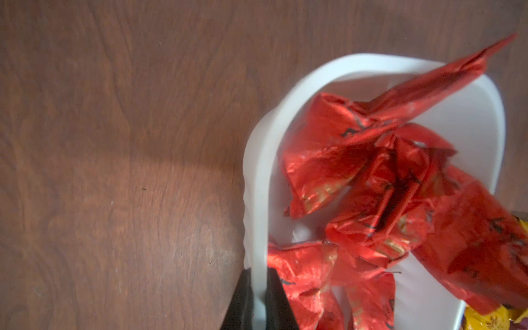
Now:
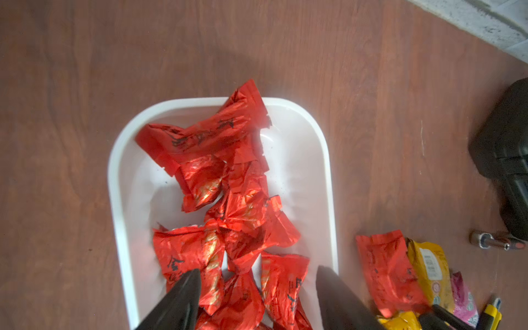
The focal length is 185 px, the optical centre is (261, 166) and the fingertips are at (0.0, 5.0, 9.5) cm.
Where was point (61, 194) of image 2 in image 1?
[107, 115]
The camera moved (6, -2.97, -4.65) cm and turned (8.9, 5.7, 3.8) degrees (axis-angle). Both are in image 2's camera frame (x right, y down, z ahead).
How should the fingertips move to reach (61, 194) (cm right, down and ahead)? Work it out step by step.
In image 1: (107, 115)
Lens distortion: small, but non-square pixels can throw off triangulation
Depth ≈ 16.3 cm
Right of the camera ≈ -17.7 cm
Down from the camera ≈ 2.3 cm
From the fingertips = (right, down, depth) − fingertips = (-17.7, 2.3, 16.3) − (0.0, 5.0, 9.5) = (-17.7, -2.7, 6.8) cm
Would closing now pinch that exact spot? no
